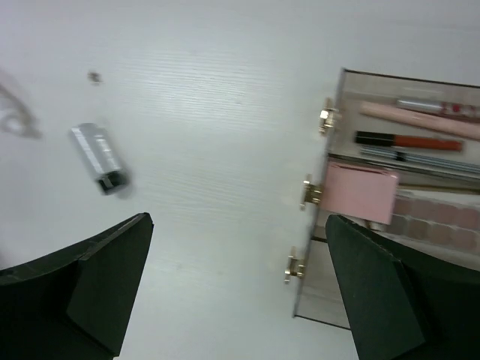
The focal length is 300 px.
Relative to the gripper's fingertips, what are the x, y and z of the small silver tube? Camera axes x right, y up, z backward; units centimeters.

(-16.8, 4.6, -21.0)

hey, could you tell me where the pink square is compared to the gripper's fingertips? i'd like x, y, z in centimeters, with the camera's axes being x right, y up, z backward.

(12.3, 0.6, -14.6)

